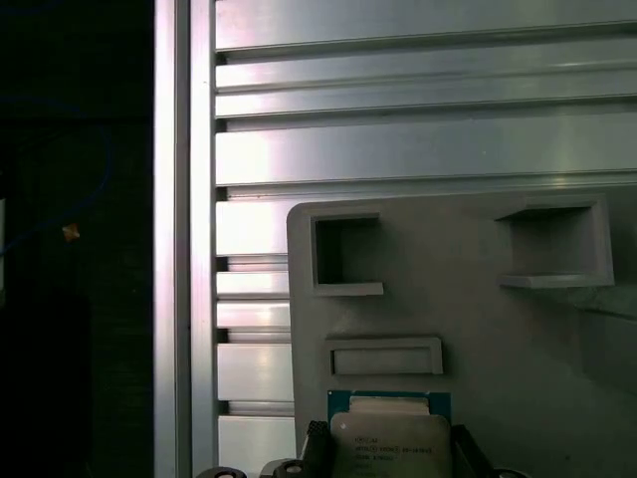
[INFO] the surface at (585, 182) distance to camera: 20.9 cm
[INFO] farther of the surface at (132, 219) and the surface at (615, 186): the surface at (132, 219)
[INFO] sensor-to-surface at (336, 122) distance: 22.0 cm
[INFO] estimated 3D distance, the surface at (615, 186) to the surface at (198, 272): 22.9 cm
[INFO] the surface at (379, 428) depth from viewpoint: 14.3 cm
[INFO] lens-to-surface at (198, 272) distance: 22.0 cm
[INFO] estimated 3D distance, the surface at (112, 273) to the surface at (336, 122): 117.5 cm
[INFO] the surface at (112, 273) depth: 119.5 cm
